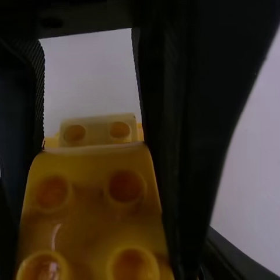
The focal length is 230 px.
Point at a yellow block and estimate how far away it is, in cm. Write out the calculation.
Pixel: (88, 227)
Edges: (22, 210), (160, 210)
Size in the image = 160 - 22 = 138 px
Actual size ≈ 3.5 cm
Depth = focal length · actual size / size in the image = 230 · 3.5 / 138 = 5.8 cm
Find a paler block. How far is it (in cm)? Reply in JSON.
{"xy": [96, 129], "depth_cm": 8.4}
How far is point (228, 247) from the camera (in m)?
0.065
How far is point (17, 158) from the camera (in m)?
0.064
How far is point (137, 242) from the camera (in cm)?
5.3
